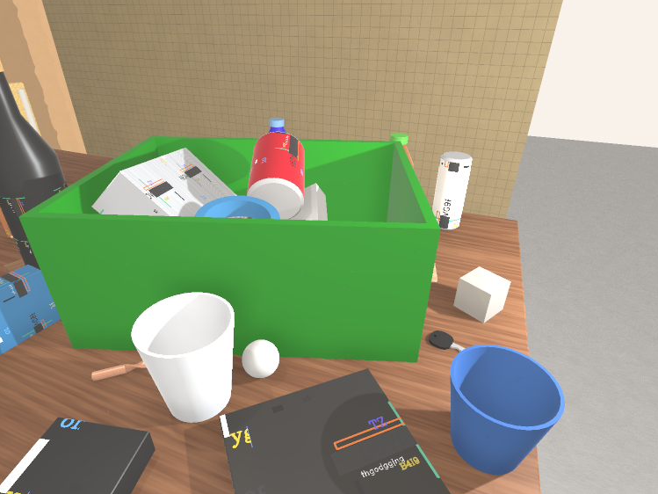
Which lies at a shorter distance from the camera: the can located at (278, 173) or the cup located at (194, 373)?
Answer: Of the can located at (278, 173) and the cup located at (194, 373), the one in front from the camera's view is the cup.
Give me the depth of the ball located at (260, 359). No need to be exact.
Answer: In camera coordinates, the ball located at (260, 359) has a depth of 16 inches.
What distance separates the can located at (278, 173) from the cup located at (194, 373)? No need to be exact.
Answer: The straight-line distance between the can located at (278, 173) and the cup located at (194, 373) is 10 inches.
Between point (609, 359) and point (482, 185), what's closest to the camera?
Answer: Between point (609, 359) and point (482, 185), the one that comes first in depth is point (482, 185).
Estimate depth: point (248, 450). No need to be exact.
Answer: The range from the camera to point (248, 450) is 13 inches.
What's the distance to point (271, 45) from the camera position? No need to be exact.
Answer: In this image, the depth of point (271, 45) is roughly 43 inches.
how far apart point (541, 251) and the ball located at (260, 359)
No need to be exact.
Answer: The estimated distance from the ball located at (260, 359) to point (541, 251) is 89 inches.
